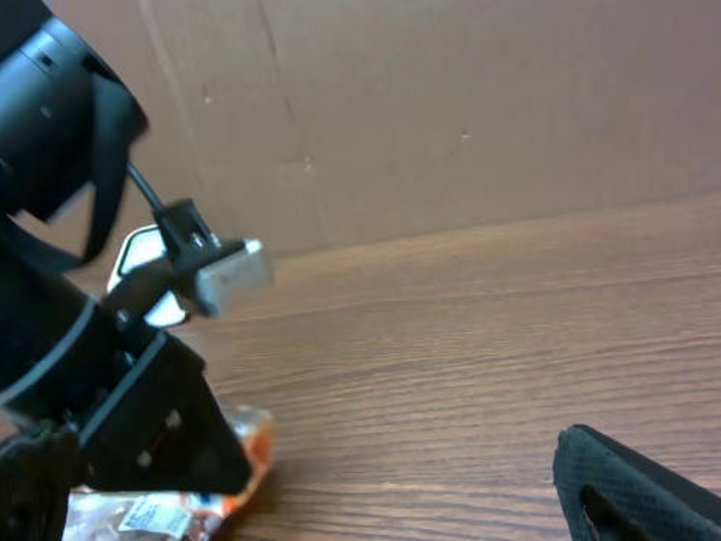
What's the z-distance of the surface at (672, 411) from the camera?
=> 31.4cm from the camera.
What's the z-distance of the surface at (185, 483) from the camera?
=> 21.0cm from the camera.
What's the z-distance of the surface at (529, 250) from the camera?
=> 53.7cm from the camera.
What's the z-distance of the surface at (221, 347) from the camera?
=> 49.0cm from the camera.
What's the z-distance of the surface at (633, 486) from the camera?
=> 7.6cm from the camera.
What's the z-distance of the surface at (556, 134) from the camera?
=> 55.5cm from the camera.
